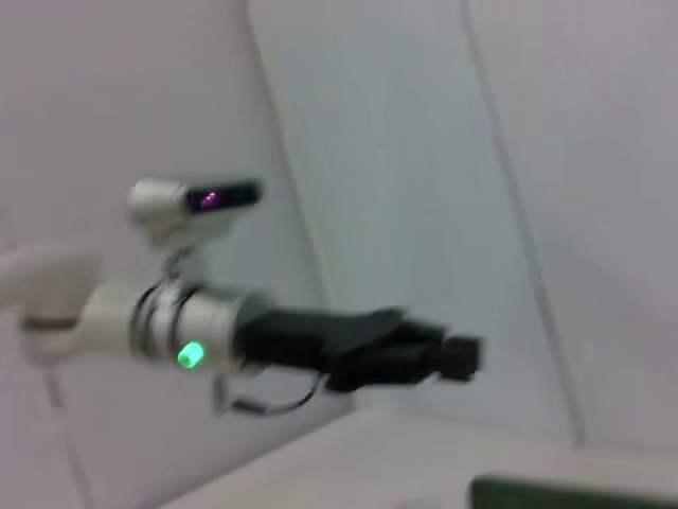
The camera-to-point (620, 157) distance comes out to 0.53 metres.
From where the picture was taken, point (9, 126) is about 0.72 metres away.
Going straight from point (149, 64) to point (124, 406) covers 0.42 metres.
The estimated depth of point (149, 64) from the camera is 0.81 metres.
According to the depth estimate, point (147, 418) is 0.79 metres from the camera.
